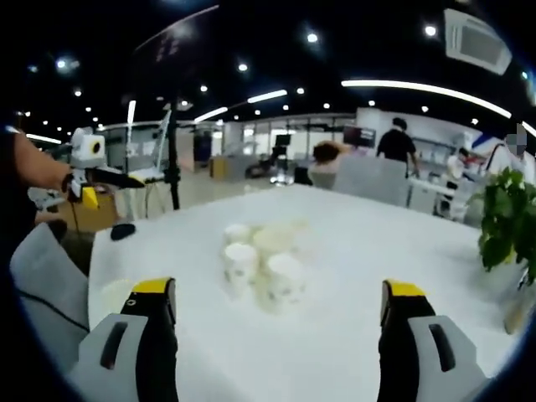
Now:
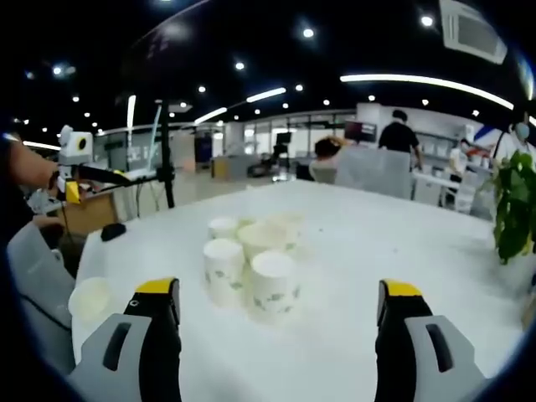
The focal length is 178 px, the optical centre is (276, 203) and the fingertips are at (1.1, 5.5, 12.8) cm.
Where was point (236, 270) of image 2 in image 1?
[252, 270]
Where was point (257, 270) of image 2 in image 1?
[274, 270]
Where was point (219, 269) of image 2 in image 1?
[239, 269]
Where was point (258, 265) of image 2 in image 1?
[274, 267]
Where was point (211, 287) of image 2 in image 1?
[231, 284]
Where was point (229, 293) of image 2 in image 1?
[246, 290]
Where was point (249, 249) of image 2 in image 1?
[263, 252]
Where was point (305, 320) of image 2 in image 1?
[311, 318]
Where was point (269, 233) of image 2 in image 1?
[279, 238]
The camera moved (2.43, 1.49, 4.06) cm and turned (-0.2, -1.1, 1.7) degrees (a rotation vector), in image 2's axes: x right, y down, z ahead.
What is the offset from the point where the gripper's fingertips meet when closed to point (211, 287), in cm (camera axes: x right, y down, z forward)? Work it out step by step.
Same point in image 1: (231, 284)
Lens distortion: too large to triangulate
Depth by eye ~ 20.9 cm
Right of the camera ~ -8.8 cm
Down from the camera ~ 11.3 cm
From the fingertips = (right, down, depth) - fingertips = (-8.8, 11.3, 20.9) - (1.1, 5.5, 12.8) = (-9.9, 5.8, 8.1) cm
Is that point where the fingertips would close? no
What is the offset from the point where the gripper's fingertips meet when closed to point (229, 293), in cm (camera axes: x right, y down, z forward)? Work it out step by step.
Same point in image 1: (246, 290)
Lens distortion: too large to triangulate
Depth by eye ~ 20.7 cm
Right of the camera ~ -6.3 cm
Down from the camera ~ 11.8 cm
From the fingertips = (right, down, depth) - fingertips = (-6.3, 11.8, 20.7) - (1.1, 5.5, 12.8) = (-7.4, 6.3, 7.9) cm
Is that point where the fingertips would close? no
